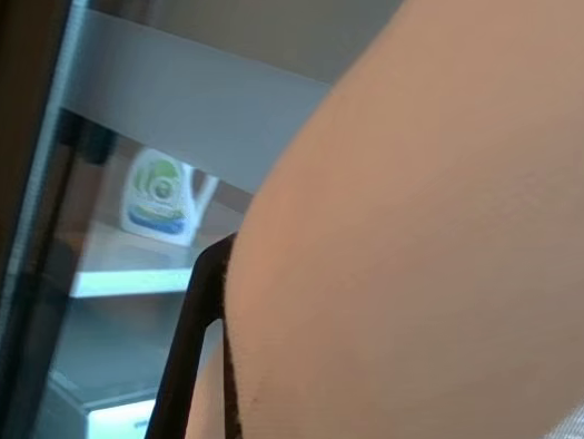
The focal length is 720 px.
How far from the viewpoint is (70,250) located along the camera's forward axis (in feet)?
1.817

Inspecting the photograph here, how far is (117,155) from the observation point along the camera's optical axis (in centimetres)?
53.3

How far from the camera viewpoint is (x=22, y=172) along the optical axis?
1.690ft

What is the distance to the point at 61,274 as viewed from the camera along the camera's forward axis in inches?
21.99

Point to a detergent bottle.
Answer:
[160,196]

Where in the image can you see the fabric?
(478, 215)

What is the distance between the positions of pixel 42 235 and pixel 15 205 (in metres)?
0.034

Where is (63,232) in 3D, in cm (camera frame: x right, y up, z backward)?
(-17.9, -1.0, -54.8)

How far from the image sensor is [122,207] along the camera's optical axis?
54.4 centimetres

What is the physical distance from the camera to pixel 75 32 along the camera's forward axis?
0.498 metres

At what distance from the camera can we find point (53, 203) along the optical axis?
53.7 centimetres

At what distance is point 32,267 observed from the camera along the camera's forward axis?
54.7 centimetres

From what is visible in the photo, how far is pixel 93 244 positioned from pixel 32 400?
0.157 metres

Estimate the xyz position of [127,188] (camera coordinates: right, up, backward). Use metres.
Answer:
(-0.126, 0.023, -0.538)
